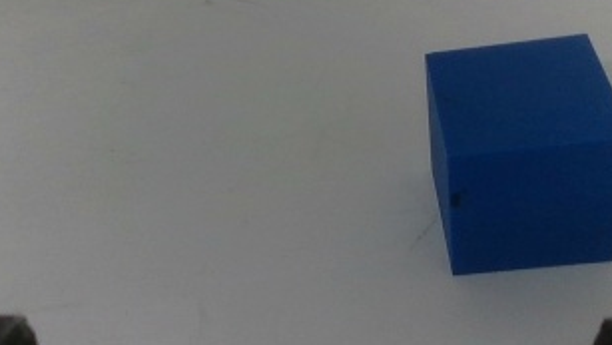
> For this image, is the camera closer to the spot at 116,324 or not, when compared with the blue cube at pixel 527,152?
nope
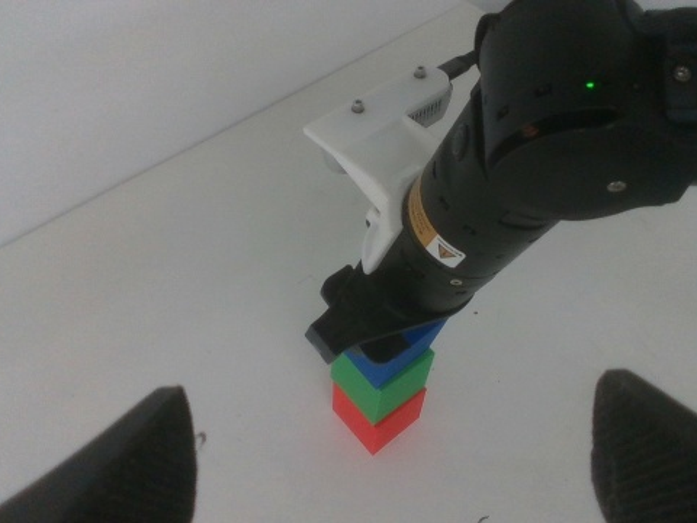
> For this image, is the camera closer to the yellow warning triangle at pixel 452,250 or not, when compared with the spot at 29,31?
yep
